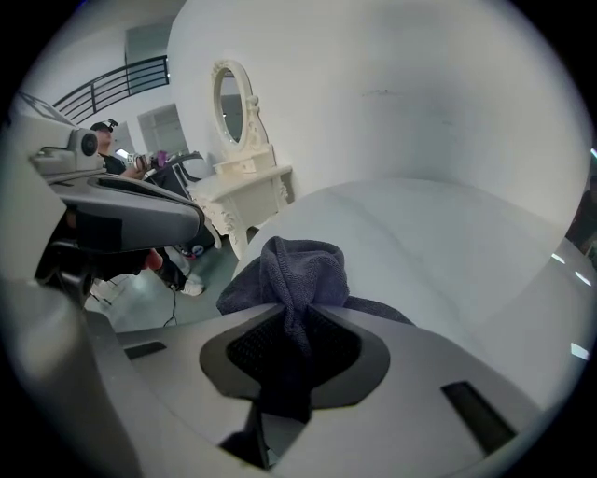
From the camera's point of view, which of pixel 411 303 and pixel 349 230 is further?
pixel 349 230

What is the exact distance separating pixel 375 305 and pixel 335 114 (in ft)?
1.991

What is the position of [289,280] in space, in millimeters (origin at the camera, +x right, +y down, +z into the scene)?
(-7, 36, 109)

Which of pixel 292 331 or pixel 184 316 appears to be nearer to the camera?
pixel 292 331

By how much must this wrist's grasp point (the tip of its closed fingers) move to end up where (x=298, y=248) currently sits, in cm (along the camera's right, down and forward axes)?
(0.7, -4.0, 3.3)

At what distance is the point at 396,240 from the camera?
16.5cm

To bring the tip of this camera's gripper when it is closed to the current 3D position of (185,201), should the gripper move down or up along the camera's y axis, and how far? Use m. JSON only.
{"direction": "up", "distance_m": 0.078}

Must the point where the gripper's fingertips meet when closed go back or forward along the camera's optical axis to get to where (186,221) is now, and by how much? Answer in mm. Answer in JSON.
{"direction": "back", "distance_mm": 33}

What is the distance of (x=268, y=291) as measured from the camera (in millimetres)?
111

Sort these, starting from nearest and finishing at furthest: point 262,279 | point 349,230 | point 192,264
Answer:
1. point 262,279
2. point 349,230
3. point 192,264

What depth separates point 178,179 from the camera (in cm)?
103.9

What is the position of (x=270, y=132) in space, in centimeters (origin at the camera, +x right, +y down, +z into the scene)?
(-15.8, -57.3, 66.8)

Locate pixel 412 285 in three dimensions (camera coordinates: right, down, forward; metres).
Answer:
(0.114, 0.049, 0.113)

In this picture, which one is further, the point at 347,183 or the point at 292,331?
the point at 347,183

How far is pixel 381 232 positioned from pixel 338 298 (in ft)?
0.408

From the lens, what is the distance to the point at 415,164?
34.6 centimetres

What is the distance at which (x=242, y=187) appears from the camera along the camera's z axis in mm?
571

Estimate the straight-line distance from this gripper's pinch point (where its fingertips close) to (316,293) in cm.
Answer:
2.3

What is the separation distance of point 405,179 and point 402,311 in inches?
15.13

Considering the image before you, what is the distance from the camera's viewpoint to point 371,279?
130mm

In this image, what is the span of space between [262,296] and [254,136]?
89.4 centimetres

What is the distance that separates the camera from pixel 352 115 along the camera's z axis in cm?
38.7

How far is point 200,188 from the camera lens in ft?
2.427

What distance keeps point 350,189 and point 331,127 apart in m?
0.339

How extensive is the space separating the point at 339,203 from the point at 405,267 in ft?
0.564

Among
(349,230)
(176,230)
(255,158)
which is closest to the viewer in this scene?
(176,230)

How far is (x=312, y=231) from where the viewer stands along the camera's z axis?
211 millimetres
